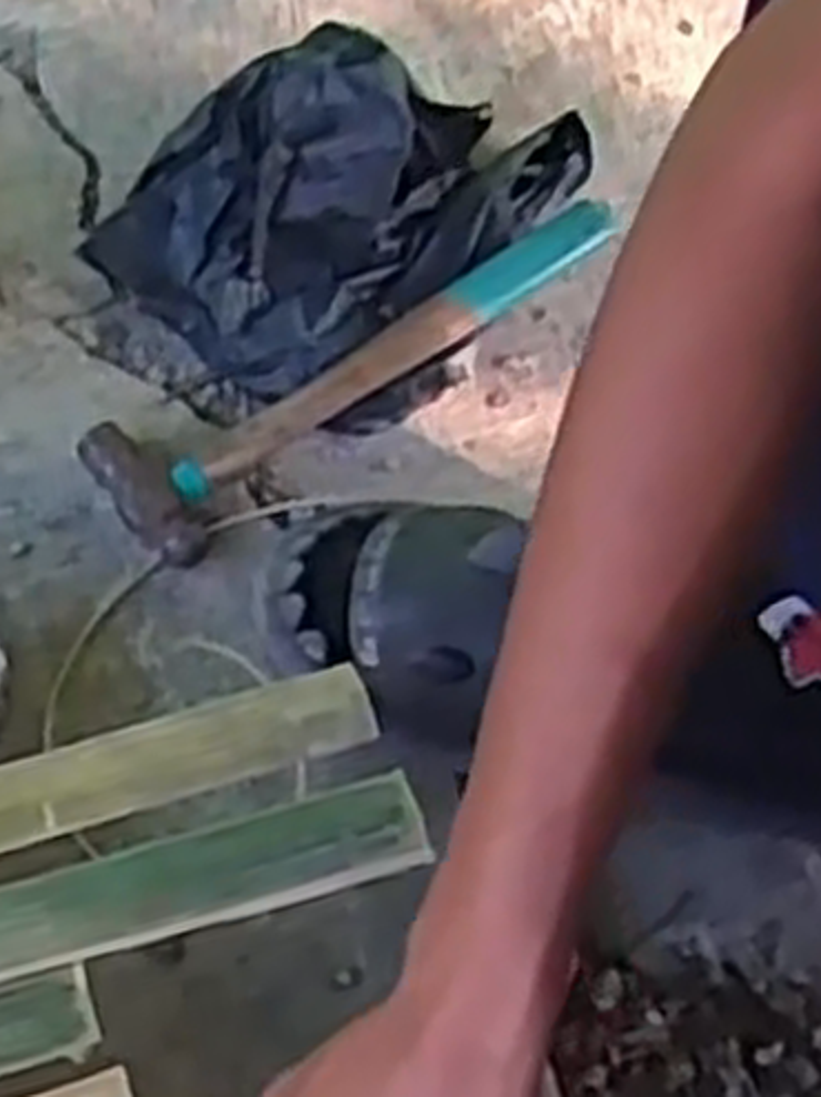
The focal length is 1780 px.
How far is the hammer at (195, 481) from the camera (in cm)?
85.8
